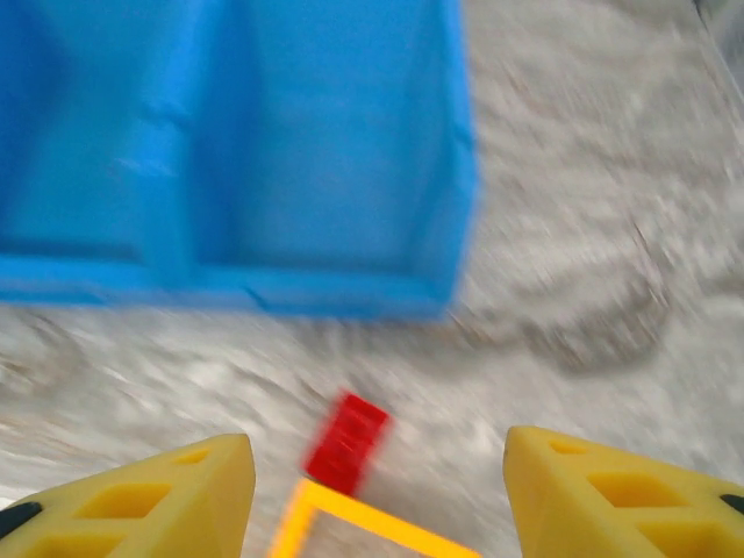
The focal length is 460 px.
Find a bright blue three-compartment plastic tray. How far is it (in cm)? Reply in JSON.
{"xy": [267, 156], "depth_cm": 34.3}
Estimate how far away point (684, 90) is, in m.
0.423
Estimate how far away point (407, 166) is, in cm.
34.8
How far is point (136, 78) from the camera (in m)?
0.363
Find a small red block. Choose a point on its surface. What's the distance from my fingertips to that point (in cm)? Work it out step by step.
Where the fingertips would meet: at (378, 451), depth ~ 9.3 cm
Small red block: at (337, 462), depth ~ 24.0 cm
Forward = object depth - fingertip depth = 24.0 - 9.3 = 14.7 cm
Right of the fingertips ~ -2.0 cm
Down from the fingertips ~ 6.2 cm
Distance = sqrt(forward**2 + right**2 + down**2) = sqrt(14.7**2 + (-2.0)**2 + 6.2**2) = 16.1 cm
